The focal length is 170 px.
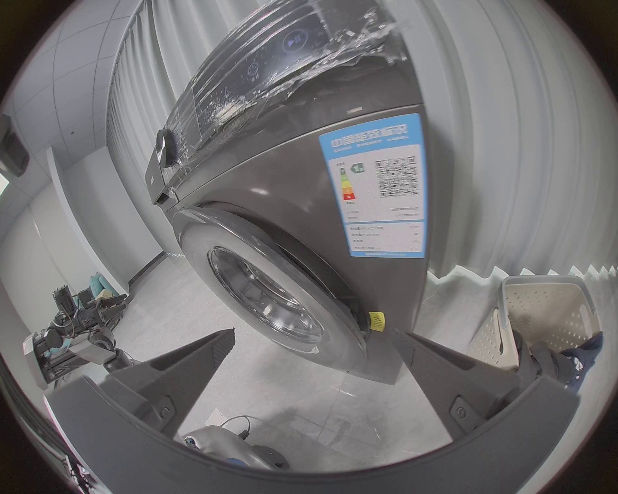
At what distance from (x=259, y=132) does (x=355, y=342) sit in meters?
0.24

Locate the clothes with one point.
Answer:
(553, 362)

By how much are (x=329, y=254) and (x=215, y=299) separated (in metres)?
1.31

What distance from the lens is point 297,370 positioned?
599 mm

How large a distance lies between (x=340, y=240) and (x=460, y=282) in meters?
0.88

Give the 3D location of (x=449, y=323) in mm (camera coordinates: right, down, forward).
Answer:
(575, 316, 525)

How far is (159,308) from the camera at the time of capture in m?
1.33

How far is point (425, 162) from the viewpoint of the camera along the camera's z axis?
84 mm

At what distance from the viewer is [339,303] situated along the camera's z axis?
0.17 metres

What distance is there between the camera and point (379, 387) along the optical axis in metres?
0.45

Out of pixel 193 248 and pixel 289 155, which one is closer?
pixel 289 155

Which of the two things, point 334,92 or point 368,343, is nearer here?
point 334,92

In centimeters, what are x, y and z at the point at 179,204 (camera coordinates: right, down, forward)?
(-26.1, -8.4, 27.9)

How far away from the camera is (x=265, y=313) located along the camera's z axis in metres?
0.47

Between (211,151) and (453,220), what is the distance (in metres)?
0.74

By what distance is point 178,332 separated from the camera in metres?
0.97

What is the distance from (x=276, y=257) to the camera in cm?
15.4
